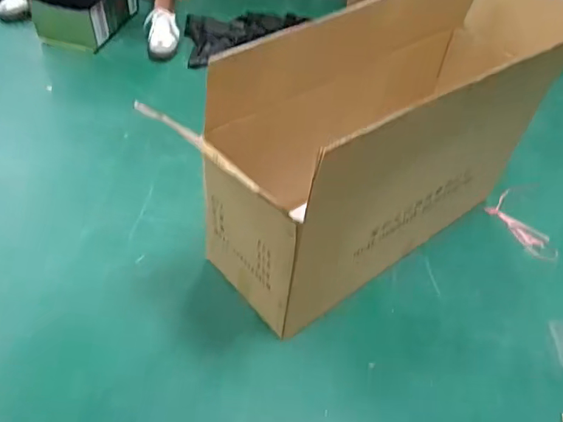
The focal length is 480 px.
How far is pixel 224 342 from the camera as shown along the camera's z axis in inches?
40.39

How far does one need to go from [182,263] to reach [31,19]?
1.251 meters

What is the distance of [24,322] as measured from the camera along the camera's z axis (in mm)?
1126

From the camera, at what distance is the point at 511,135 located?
130.6 centimetres

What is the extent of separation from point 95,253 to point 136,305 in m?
0.225

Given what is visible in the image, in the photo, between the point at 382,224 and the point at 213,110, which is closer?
the point at 213,110

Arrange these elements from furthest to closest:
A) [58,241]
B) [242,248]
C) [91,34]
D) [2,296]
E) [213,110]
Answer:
[91,34], [58,241], [2,296], [242,248], [213,110]

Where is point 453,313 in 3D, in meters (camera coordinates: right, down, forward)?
(0.417, 0.253, 1.149)

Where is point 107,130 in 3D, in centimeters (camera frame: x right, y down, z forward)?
(-53.0, -23.5, 151.7)

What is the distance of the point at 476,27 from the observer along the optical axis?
1.271 meters

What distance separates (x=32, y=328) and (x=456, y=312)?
1011mm

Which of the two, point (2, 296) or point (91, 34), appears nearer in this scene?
point (2, 296)

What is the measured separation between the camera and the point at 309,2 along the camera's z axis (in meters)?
2.178

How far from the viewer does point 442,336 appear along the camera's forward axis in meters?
1.100

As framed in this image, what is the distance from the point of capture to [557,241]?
4.448 ft

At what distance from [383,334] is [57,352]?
2.409ft

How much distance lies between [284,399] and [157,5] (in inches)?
60.44

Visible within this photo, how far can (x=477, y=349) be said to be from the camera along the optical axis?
42.65 inches

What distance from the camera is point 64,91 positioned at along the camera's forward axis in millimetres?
1623

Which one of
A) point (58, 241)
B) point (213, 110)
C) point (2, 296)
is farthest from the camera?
point (58, 241)

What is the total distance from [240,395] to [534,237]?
898mm

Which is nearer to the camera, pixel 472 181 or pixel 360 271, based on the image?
pixel 360 271

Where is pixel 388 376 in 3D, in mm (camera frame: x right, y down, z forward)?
(227, 353, 984)
